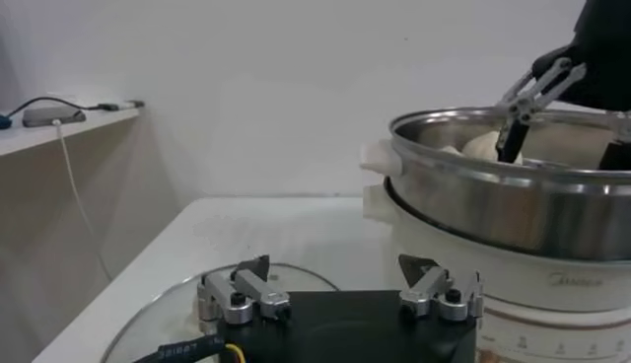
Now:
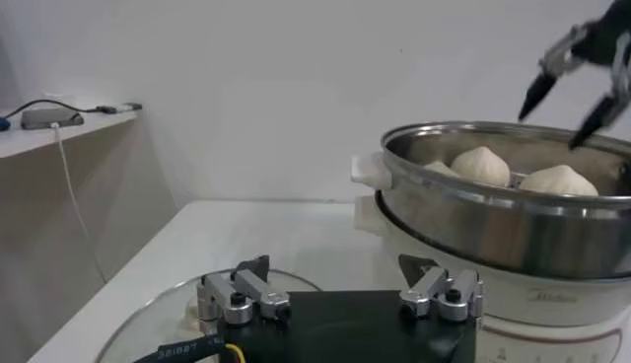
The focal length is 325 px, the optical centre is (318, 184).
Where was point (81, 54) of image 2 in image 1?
[81, 52]
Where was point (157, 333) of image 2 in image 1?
[165, 330]
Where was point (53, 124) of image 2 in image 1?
[55, 121]
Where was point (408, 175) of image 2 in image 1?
[419, 158]
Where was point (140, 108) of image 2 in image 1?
[142, 105]
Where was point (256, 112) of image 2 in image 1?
[259, 106]
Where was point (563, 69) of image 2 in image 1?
moved
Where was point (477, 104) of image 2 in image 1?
[485, 91]
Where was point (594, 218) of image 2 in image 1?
[617, 195]
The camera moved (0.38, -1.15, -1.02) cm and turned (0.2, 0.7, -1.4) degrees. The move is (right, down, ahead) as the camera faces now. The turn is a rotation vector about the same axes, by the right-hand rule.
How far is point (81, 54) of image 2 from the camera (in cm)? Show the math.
Match in image 1: (81, 52)
Lens distortion: small
Without the rotation = (81, 52) rotated by (-0.2, -0.7, 1.4) degrees = (79, 46)
Shift in y = 46 - 54 = -8 px, too small to triangulate
Depth by eye ≈ 65.6 cm
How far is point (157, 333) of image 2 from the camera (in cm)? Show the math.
Match in image 1: (165, 330)
Lens distortion: small
Without the rotation = (165, 330) rotated by (-0.2, -0.7, 1.4) degrees = (156, 328)
Shift in y = 328 - 333 = -5 px, too small to triangulate
Depth by eye ≈ 38.5 cm
